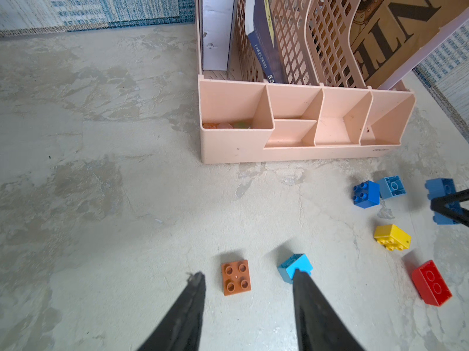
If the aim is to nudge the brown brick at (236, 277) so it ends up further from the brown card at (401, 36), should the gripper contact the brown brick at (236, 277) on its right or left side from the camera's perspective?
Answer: right
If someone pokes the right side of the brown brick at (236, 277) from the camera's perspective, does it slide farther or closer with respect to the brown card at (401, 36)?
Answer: farther
